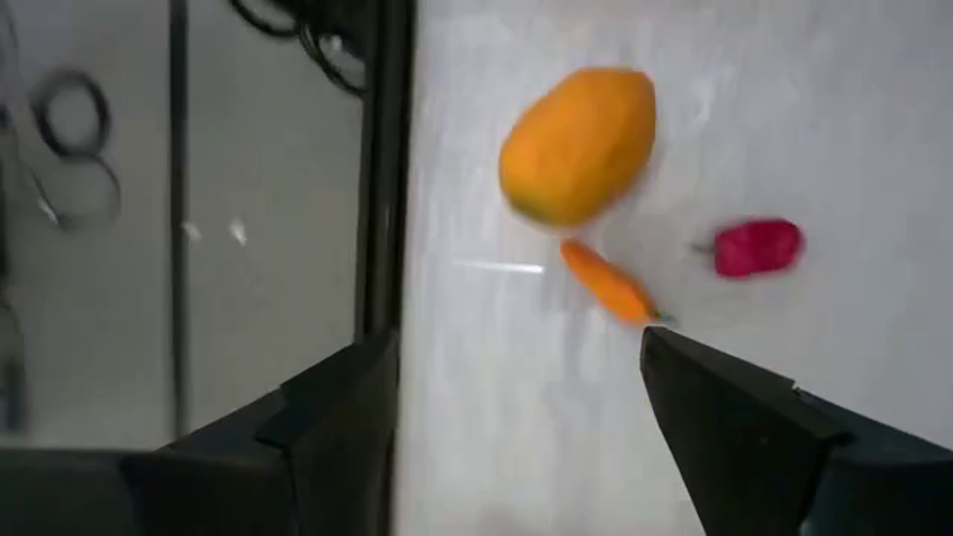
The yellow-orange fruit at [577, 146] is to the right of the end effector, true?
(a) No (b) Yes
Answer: (b)
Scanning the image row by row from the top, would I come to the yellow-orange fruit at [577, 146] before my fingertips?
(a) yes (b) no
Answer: (a)
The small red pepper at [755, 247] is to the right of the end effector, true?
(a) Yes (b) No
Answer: (a)
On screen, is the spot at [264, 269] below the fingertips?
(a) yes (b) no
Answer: (b)
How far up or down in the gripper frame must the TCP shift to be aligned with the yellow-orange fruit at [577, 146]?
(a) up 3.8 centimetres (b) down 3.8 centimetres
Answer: (a)
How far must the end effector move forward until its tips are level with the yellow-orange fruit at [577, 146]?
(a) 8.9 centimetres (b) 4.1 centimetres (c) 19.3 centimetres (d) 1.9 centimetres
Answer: (a)
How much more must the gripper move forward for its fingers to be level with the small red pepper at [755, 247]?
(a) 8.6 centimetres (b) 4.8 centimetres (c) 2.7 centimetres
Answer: (a)
